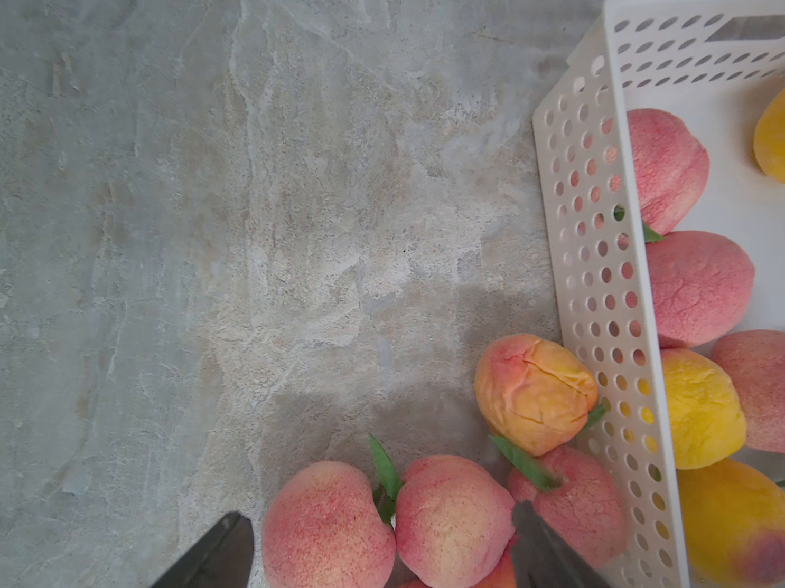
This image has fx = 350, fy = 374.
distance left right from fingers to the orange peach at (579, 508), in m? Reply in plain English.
The lateral shift required before the jaws line up with the orange peach at (579, 508) is 0.107m right.

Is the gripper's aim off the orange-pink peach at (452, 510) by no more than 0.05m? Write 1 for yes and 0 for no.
0

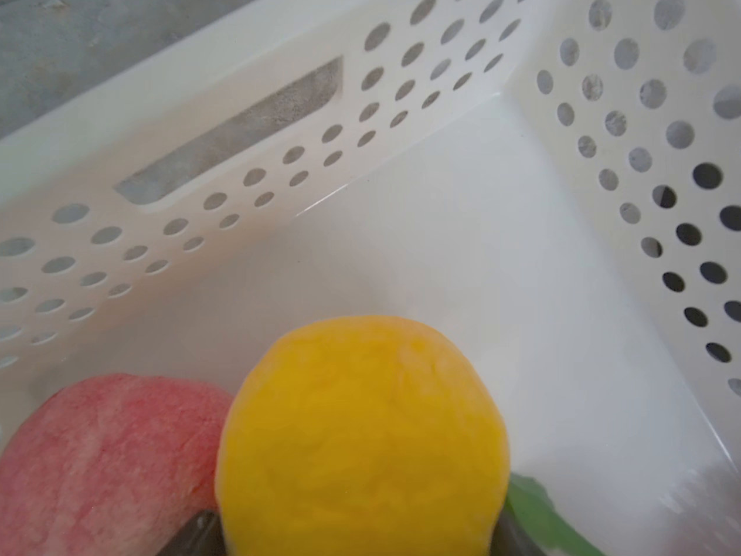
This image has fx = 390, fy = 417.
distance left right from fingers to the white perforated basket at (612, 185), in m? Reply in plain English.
The lateral shift required before the jaws line up with the white perforated basket at (612, 185) is 0.094m right.

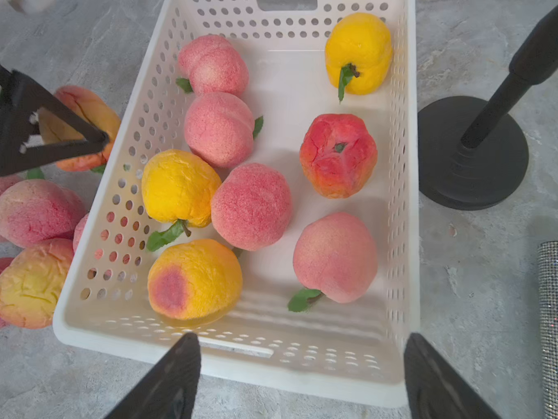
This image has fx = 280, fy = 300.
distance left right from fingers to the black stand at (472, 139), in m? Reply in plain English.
The lateral shift required before the jaws line up with the black stand at (472, 139) is 0.155m right.

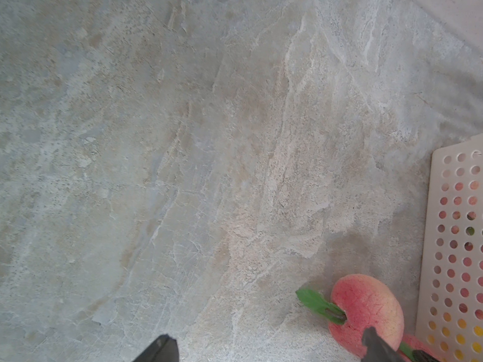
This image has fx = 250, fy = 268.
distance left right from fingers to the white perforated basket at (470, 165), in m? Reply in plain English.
The lateral shift required before the jaws line up with the white perforated basket at (470, 165) is 0.205m right.

